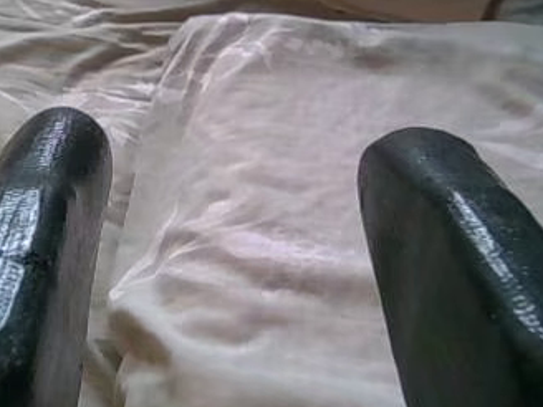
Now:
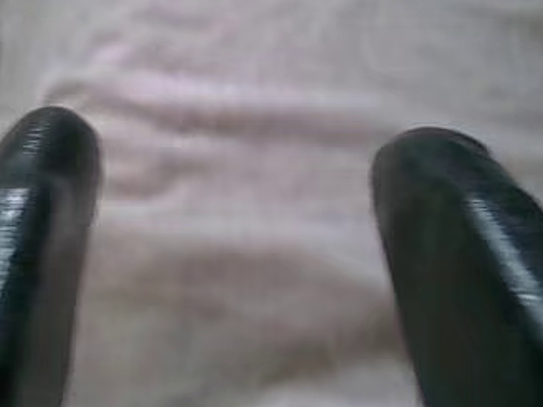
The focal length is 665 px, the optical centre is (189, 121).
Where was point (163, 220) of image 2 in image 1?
[246, 365]
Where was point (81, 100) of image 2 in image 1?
[192, 248]
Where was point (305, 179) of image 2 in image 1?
[371, 341]
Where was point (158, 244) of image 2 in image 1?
[239, 385]
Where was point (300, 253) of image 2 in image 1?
out of view
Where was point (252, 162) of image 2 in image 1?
[327, 321]
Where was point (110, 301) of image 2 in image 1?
out of view
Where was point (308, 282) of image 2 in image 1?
out of view
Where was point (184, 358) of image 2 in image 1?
out of view
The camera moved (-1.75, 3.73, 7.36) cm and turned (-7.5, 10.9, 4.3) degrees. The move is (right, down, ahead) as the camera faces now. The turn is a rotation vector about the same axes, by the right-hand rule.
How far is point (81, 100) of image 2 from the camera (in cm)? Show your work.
Match in image 1: (192, 248)
Lens distortion: small
With the camera's turn undone = (192, 248) rotated by (7.5, -10.9, -4.3) degrees = (71, 165)
Disparity in y = 165 - 100 = 65 px
Pixels from centre = 165 - 121 = 44 px
Depth = (focal length * move down - pixels from centre * move ahead) / disparity = (665 * 3.73 - 44 * 7.36) / 65 = (2480.45 - 323.84) / 65 = 2156.61 / 65 = 33.2 cm
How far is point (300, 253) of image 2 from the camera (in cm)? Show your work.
Match in image 1: out of view, so can't triangulate
Estimated depth: about 26.1 cm
